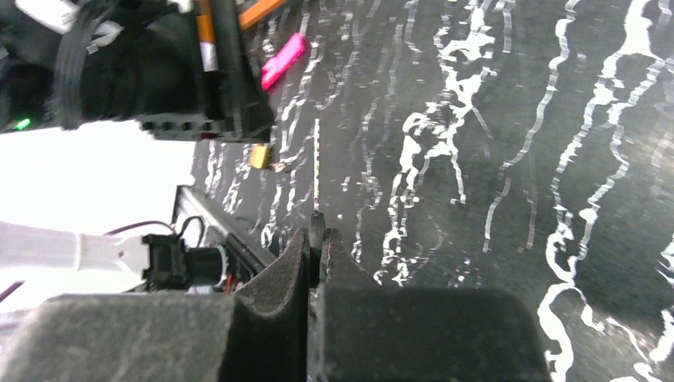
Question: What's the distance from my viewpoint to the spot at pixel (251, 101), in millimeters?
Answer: It's 284 mm away.

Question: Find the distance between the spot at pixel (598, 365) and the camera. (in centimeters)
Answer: About 19.0 cm from the camera.

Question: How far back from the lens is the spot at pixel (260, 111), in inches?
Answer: I'd say 12.0 in.

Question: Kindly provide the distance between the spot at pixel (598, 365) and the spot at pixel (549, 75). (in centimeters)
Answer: Around 17.5 cm.

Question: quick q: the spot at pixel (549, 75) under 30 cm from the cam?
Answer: yes

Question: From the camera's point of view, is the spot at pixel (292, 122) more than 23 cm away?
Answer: yes

